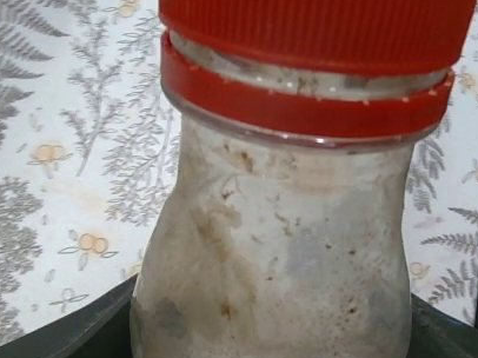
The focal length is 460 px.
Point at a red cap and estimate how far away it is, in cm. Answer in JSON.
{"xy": [373, 8], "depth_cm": 5.0}
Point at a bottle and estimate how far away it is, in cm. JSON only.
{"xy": [310, 52], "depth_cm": 5.2}
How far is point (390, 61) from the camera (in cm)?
5.3
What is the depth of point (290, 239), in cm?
6.9
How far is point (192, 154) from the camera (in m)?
0.07
